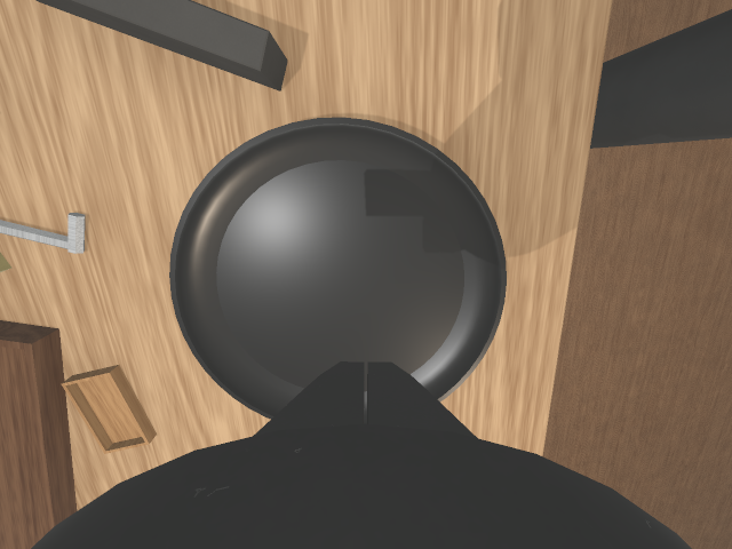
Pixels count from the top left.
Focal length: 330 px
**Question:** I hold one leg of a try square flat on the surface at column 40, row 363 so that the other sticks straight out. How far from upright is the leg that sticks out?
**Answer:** 89°

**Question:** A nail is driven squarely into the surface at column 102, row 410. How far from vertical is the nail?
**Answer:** 0°

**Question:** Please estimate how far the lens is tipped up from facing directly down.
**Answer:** 18°

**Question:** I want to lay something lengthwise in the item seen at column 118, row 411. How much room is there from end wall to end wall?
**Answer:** 6.8 cm

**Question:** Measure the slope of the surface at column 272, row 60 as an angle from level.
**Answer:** 90°

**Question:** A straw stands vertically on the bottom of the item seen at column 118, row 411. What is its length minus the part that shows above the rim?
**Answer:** 0.9 cm

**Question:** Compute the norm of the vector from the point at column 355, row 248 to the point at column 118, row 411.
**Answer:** 24.6 cm

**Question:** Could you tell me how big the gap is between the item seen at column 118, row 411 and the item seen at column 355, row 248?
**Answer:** 7.7 cm

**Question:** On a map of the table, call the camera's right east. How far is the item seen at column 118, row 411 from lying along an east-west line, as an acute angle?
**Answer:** 77°

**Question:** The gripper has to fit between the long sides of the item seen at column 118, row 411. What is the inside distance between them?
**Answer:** 3.6 cm

